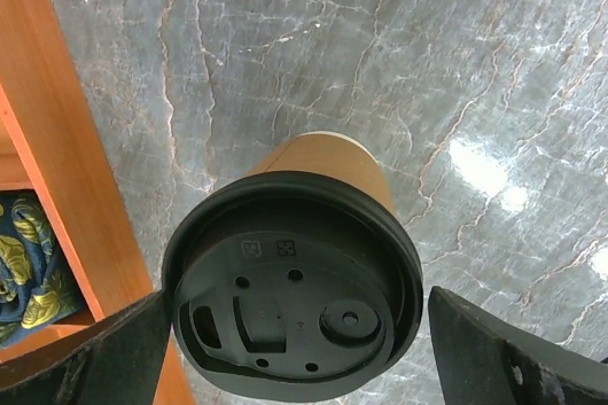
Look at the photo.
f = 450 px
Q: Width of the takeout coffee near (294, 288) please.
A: Around 79 mm, I'd say.
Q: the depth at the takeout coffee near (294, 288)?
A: Close to 130 mm.
